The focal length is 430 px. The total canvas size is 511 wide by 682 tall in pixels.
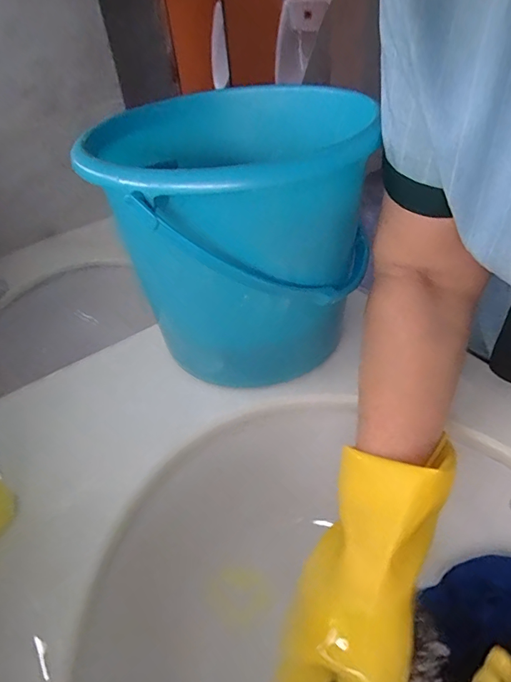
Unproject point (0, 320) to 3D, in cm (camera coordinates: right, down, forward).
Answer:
(-51.7, -4.1, 87.0)

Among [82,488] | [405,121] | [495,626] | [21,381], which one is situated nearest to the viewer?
[405,121]

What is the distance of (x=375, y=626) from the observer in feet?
0.787

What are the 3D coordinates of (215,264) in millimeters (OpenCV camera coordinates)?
(-29, -55, 310)

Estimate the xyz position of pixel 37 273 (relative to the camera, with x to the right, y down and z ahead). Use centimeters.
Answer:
(-50.4, -15.6, 99.4)

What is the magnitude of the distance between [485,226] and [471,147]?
55 mm

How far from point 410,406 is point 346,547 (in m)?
0.104

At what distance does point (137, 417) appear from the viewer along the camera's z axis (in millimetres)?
518

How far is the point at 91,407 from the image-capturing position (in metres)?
0.497

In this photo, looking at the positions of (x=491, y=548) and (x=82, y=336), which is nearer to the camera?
(x=491, y=548)

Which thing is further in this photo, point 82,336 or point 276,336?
point 82,336

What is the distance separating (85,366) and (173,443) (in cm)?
14.2

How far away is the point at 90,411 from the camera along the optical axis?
49.8cm

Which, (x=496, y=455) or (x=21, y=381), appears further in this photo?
(x=21, y=381)

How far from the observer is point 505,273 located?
0.870 feet

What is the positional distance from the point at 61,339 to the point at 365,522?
37.14 inches

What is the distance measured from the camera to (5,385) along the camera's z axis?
3.211 feet

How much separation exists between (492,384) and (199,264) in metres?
0.304

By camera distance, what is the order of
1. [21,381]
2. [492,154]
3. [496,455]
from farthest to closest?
[21,381], [496,455], [492,154]

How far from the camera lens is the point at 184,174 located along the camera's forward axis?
0.872ft

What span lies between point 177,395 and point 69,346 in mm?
631

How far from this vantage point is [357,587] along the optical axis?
25.0 centimetres

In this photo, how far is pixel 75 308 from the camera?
3.369ft
